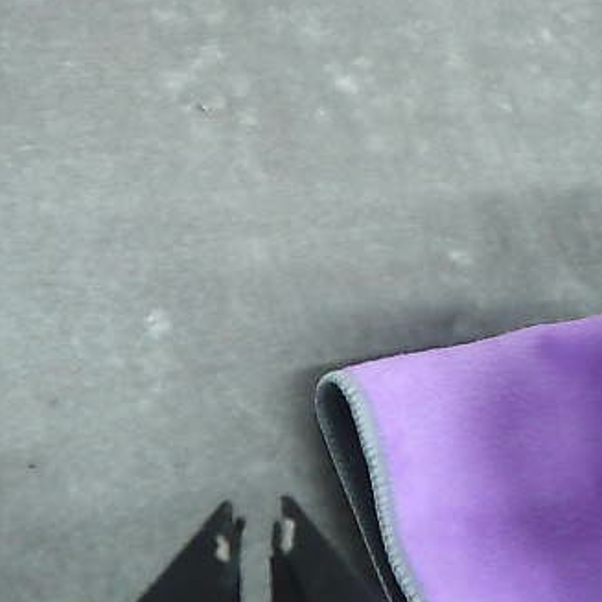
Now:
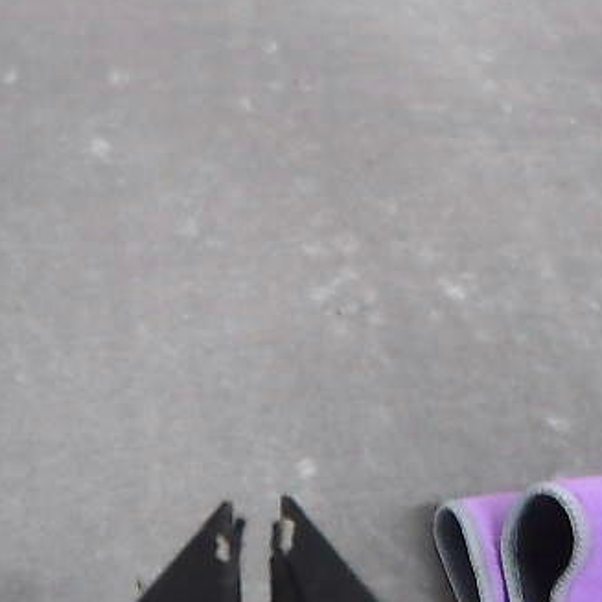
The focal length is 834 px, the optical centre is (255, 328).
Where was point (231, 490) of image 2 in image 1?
[55, 357]
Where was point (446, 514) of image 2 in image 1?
[331, 386]
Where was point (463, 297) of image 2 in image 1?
[355, 91]
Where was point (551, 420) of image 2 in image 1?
[453, 253]
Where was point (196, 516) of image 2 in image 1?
[6, 395]
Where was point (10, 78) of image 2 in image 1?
out of view
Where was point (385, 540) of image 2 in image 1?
[257, 414]
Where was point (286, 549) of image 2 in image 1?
on the gripper
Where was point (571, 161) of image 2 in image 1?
out of view
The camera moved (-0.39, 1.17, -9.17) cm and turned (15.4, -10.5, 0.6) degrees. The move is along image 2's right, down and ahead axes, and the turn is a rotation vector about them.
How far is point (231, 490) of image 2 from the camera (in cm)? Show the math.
Match in image 1: (55, 357)
Lens distortion: small
Without the rotation = (55, 357) rotated by (-15.4, 10.5, -0.6) degrees = (208, 587)
Disparity in y = 587 − 490 = 97 px
Pixels from centre = 587 − 328 = 259 px
Depth = (focal length × move down − pixels from centre × move ahead) ÷ disparity = (834 × 1.17 − 259 × (-9.17)) ÷ 97 = (975.78 − (-2375.03)) ÷ 97 = 3350.81 ÷ 97 = 34.5 cm
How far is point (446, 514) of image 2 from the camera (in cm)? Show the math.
Match in image 1: (331, 386)
Lens distortion: small
Without the rotation = (331, 386) rotated by (-15.4, 10.5, -0.6) degrees = (502, 627)
Disparity in y = 627 − 514 = 113 px
Pixels from centre = 627 − 328 = 299 px
Depth = (focal length × move down − pixels from centre × move ahead) ÷ disparity = (834 × 1.17 − 299 × (-9.17)) ÷ 113 = (975.78 − (-2741.83)) ÷ 113 = 3717.61 ÷ 113 = 32.9 cm
